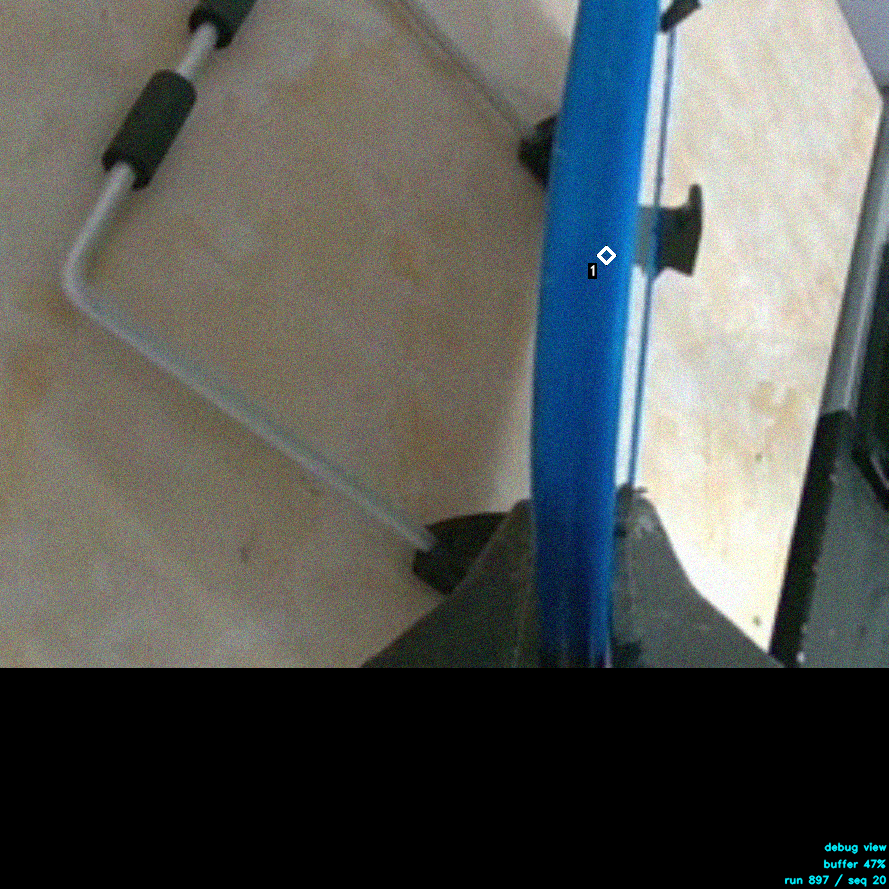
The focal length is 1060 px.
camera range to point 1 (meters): 0.08
